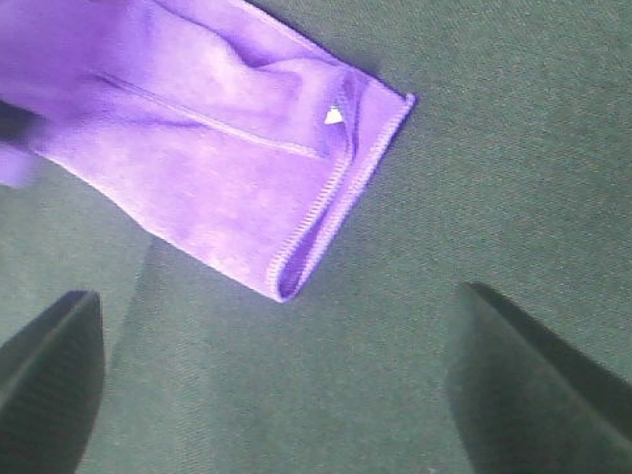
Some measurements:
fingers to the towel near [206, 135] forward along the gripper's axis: 9 in.
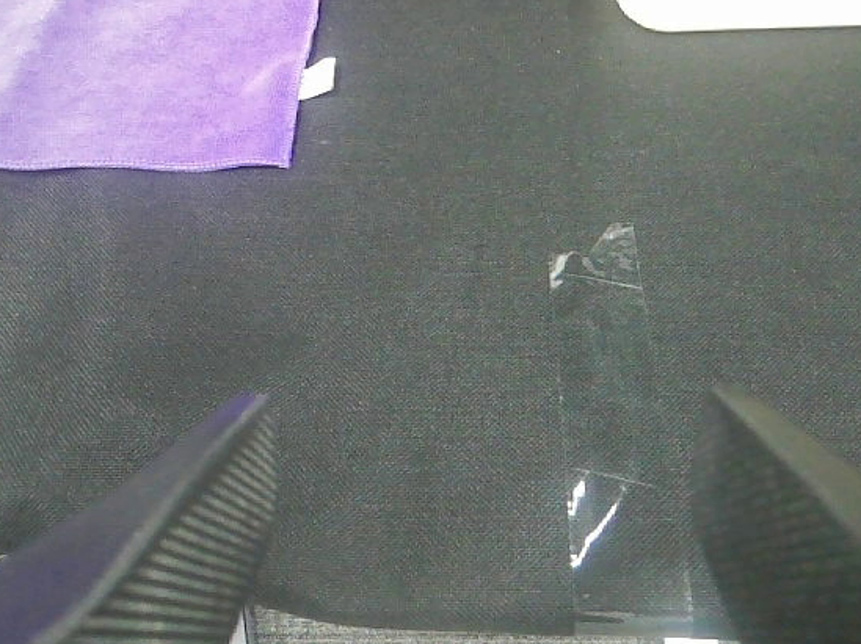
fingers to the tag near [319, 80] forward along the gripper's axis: 14 in.
